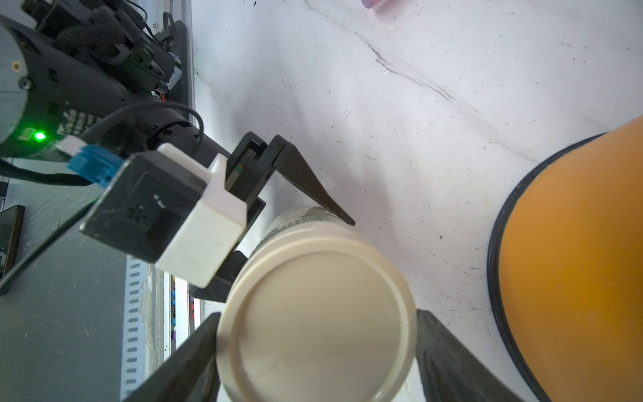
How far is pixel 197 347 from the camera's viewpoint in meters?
0.075

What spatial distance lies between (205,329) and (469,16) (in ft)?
1.086

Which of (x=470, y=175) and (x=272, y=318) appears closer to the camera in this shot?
(x=272, y=318)

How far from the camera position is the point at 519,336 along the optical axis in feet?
0.545

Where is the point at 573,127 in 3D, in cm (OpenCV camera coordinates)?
(21.3, -5.4, 18.7)

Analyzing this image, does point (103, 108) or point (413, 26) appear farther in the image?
point (413, 26)

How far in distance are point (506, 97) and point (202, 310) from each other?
383 mm

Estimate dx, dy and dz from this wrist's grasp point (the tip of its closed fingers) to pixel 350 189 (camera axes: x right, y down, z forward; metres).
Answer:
(0.034, -0.058, 0.143)

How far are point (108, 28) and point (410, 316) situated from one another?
0.267 m

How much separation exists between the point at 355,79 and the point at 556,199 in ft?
0.688

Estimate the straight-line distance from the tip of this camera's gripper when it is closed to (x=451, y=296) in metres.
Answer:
0.153

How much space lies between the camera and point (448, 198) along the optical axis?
0.207 meters

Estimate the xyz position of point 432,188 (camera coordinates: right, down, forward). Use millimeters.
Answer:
(109, -8, 213)

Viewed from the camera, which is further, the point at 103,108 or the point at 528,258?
the point at 528,258

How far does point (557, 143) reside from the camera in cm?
18.9

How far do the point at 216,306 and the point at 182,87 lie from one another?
12.04 inches

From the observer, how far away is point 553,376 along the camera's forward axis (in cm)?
15.4

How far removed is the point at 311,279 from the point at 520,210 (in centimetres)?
19.1

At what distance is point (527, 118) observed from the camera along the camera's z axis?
199mm

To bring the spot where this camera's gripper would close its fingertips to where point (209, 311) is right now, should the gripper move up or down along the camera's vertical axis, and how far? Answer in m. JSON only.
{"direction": "down", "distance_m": 0.075}

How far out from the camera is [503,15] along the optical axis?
22.2 centimetres

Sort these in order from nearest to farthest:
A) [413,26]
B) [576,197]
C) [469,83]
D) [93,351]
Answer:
[576,197]
[469,83]
[413,26]
[93,351]

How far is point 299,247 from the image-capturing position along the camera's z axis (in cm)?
8.2

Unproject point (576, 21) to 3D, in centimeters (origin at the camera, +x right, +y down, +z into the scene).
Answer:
(23.2, -14.6, 20.1)

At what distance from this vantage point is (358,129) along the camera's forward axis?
0.248m

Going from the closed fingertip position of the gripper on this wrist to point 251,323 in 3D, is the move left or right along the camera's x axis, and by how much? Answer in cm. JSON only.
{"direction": "left", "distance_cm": 2.5}

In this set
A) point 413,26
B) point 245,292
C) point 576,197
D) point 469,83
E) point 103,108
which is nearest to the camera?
point 245,292
